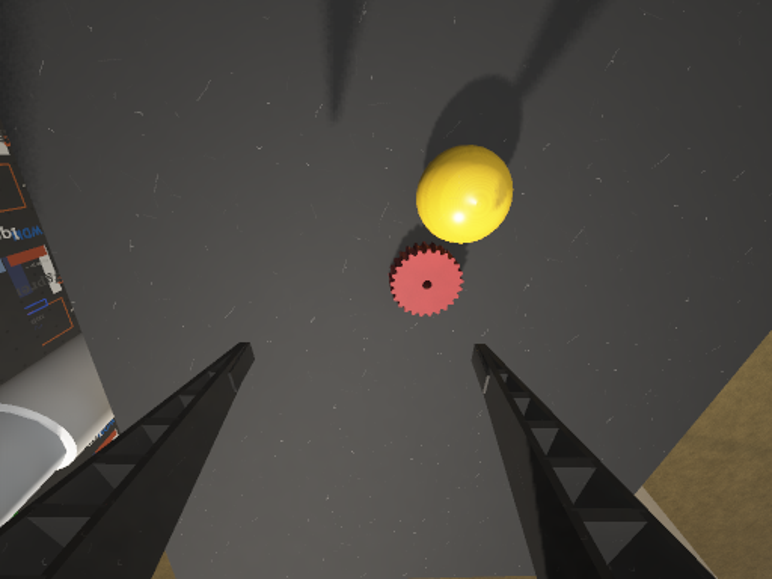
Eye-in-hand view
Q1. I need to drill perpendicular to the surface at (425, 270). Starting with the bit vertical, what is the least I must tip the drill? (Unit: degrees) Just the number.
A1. 0

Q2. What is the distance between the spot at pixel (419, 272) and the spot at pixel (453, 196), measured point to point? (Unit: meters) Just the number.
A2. 0.067

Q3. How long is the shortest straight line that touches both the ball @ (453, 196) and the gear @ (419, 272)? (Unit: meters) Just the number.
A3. 0.012

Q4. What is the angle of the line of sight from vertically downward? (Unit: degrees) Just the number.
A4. 26

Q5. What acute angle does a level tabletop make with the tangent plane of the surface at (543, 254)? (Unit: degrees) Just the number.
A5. 0

